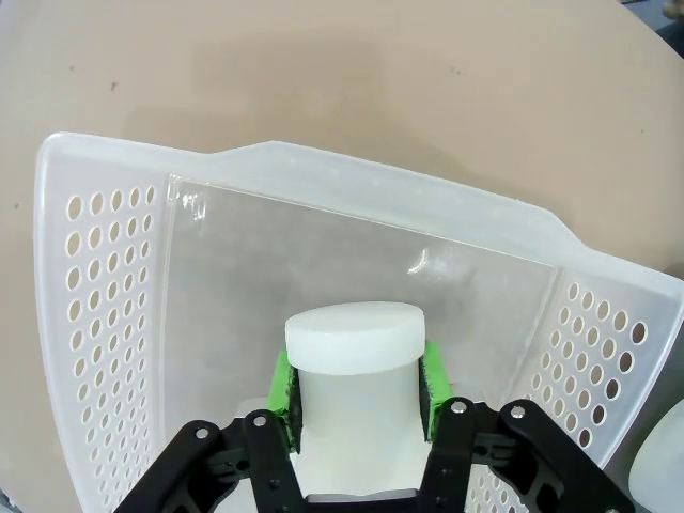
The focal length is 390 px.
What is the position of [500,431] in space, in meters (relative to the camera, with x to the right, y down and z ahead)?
(0.045, 0.048, 0.096)

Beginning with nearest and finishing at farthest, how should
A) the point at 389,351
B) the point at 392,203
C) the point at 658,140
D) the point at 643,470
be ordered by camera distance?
the point at 392,203
the point at 389,351
the point at 658,140
the point at 643,470

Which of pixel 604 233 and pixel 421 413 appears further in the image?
pixel 604 233

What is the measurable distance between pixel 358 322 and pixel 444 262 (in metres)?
0.06

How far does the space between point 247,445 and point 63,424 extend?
0.09 meters

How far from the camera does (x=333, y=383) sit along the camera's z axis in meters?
0.12

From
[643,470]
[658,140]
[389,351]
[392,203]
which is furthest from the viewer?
[643,470]

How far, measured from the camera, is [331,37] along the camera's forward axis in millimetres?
145

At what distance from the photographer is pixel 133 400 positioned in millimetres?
174

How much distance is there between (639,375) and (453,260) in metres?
0.09

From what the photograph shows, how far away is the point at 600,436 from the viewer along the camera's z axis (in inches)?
4.46

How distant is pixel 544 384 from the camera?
0.519 ft

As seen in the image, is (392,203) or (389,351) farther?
(389,351)

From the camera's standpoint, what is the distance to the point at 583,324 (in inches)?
5.66

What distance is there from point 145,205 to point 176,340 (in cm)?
7.0

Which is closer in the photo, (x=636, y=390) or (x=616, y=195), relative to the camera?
(x=636, y=390)

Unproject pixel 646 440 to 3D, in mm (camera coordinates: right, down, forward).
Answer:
(218, 128, 192)

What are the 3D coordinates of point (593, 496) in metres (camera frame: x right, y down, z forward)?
(0.058, 0.054, 0.063)

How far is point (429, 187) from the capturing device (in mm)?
86

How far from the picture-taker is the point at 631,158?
15.3 centimetres

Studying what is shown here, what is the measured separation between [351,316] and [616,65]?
7.11 inches

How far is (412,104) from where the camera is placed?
15.2 centimetres

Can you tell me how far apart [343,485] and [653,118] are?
0.756 ft
